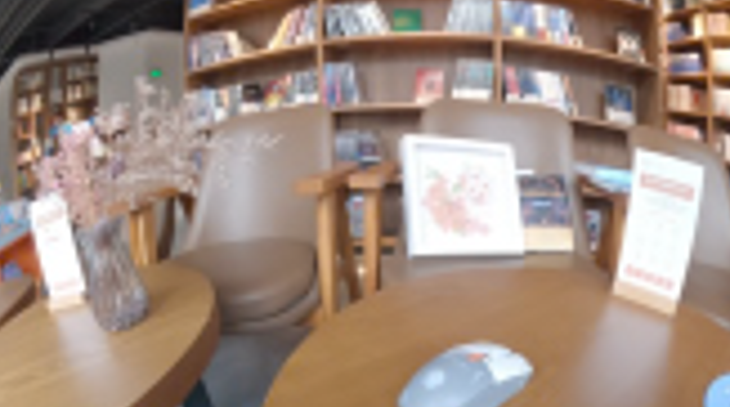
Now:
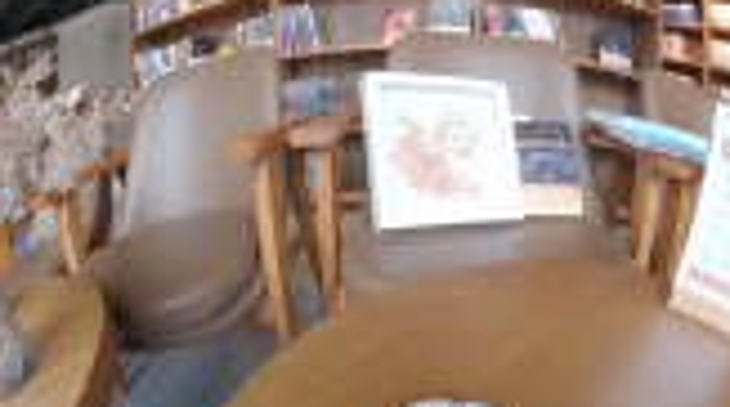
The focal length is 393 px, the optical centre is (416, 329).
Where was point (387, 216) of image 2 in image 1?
[418, 246]
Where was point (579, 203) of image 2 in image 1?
[571, 241]
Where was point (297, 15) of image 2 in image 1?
[340, 72]
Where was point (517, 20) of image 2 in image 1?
[532, 82]
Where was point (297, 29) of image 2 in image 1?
[340, 85]
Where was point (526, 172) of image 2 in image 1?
[527, 216]
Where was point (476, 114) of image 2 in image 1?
[488, 169]
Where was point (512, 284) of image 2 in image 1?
[501, 278]
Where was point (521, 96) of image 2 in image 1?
[526, 154]
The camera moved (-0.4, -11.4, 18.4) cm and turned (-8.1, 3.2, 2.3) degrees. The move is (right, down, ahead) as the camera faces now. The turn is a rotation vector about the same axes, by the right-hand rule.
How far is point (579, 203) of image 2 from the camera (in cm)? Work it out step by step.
Match in image 1: (571, 241)
Lens distortion: too large to triangulate
Depth ~ 73.9 cm
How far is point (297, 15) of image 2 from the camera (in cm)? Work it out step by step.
Match in image 1: (340, 72)
Lens distortion: too large to triangulate
Depth ~ 120.9 cm
